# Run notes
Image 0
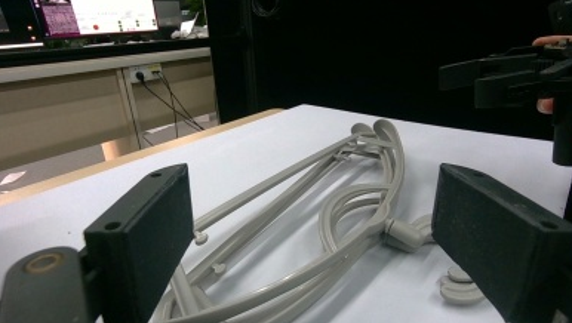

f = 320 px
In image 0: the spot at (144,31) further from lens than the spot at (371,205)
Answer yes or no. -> Yes
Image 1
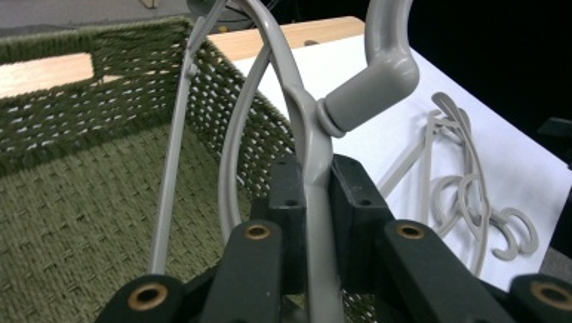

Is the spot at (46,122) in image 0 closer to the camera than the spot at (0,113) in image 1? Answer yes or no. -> No
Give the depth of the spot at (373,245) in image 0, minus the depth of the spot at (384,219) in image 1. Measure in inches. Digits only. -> 8.1
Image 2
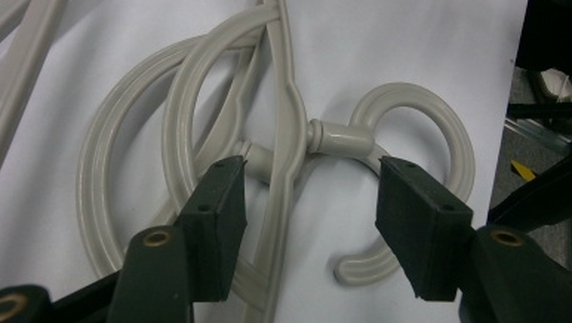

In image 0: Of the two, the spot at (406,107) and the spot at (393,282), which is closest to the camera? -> spot at (393,282)
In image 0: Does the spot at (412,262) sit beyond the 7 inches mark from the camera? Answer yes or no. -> Yes
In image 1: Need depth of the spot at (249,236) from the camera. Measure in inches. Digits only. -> 2.8
